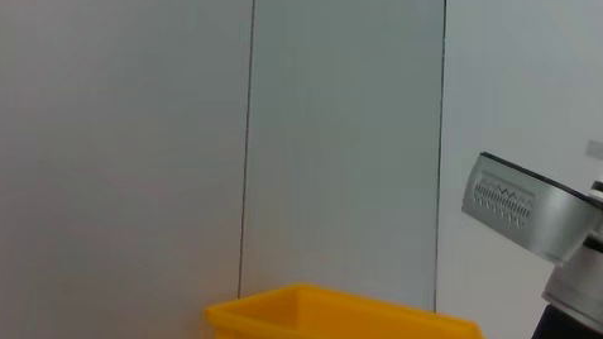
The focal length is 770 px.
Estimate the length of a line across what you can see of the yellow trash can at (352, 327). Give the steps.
True size ≈ 21.8 cm
Edges: (215, 327), (477, 327)
Size in the image = 477 − 215 = 262 px
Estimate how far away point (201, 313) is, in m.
0.666
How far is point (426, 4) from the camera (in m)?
0.997
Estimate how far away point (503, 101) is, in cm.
99.0
